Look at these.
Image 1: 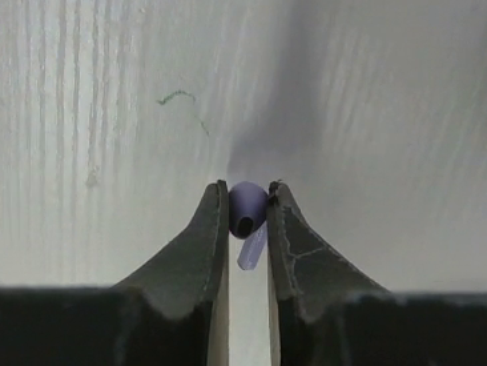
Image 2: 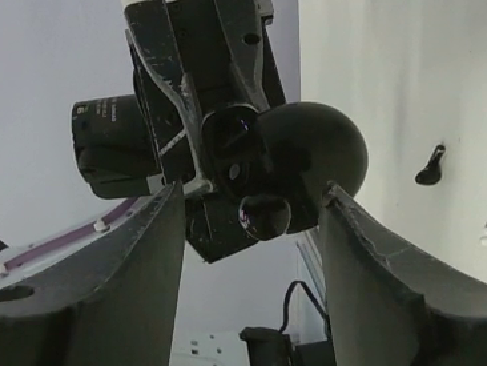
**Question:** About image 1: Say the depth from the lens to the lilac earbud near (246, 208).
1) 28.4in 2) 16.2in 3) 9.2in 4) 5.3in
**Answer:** 4)

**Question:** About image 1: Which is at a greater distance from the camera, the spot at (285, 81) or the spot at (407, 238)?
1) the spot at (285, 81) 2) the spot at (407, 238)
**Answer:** 2)

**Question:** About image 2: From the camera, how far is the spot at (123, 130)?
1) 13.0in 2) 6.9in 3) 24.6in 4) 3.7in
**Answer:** 1)

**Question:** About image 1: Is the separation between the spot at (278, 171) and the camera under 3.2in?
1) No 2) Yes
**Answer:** 1)

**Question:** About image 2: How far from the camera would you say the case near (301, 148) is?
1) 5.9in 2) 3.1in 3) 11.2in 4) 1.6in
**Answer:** 1)

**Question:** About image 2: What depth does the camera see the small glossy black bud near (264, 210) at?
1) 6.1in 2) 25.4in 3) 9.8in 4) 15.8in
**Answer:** 1)

